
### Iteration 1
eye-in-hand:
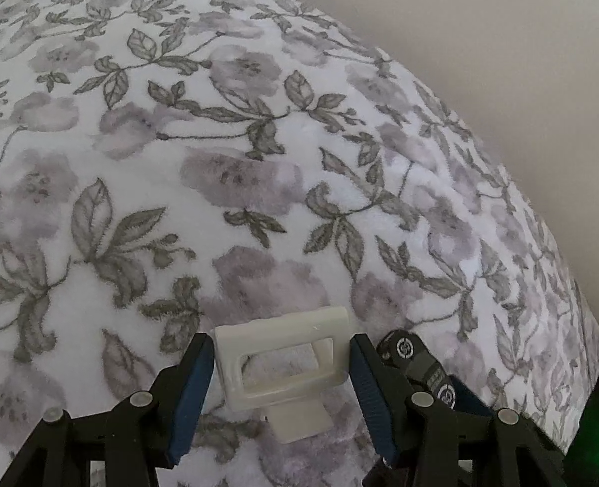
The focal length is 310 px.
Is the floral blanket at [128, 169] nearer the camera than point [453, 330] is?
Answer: yes

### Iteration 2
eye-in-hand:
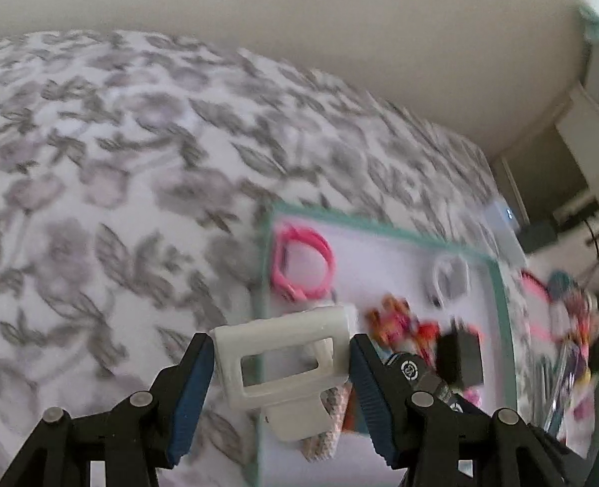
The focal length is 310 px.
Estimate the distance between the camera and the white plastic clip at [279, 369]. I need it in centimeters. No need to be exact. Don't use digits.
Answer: twenty-two centimetres
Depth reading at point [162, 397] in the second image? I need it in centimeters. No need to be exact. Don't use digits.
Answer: seven centimetres
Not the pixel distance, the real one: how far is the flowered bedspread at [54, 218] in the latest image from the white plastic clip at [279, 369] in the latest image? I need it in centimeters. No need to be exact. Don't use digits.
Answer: twenty-three centimetres
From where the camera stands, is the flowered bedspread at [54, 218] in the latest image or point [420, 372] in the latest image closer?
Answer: point [420, 372] in the latest image
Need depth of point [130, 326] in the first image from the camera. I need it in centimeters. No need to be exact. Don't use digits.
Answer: thirteen centimetres
